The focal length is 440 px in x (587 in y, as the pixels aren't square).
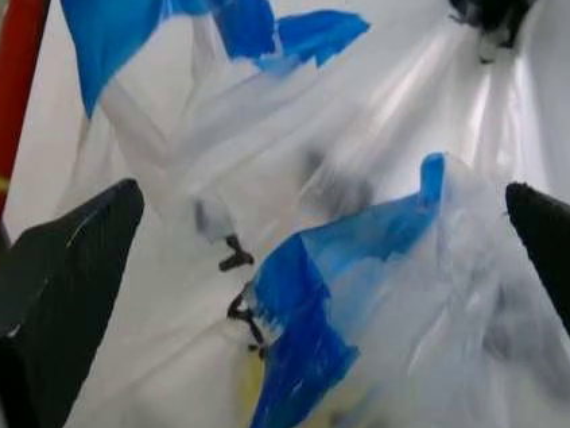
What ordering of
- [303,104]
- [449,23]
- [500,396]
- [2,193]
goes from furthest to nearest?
[2,193] > [303,104] > [449,23] > [500,396]

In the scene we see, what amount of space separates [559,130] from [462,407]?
0.445 ft

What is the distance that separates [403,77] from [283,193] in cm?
12.5

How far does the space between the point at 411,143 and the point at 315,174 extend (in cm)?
8.5

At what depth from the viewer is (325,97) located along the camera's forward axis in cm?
37.2

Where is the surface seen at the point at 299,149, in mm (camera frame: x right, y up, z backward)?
(13, 42, -380)

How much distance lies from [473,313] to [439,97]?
110 millimetres

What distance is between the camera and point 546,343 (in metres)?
0.235

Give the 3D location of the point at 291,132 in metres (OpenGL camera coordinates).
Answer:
(0.006, 0.055, -0.395)

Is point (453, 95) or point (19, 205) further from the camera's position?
point (19, 205)

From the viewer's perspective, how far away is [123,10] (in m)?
0.147

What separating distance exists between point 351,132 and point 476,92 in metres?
0.093

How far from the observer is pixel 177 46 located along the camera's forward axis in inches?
20.47

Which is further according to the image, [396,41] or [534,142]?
[396,41]

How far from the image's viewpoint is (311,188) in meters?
0.356

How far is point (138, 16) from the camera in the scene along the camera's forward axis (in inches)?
5.87

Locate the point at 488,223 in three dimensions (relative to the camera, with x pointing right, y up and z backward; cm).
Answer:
(11.6, -0.4, -25.2)

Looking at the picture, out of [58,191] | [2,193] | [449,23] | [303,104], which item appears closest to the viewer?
[449,23]

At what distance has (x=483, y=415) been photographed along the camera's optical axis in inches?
9.39

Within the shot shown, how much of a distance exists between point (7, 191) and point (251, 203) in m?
0.724

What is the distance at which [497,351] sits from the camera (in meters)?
0.240

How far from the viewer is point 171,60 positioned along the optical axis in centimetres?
52.6

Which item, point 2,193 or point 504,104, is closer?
point 504,104
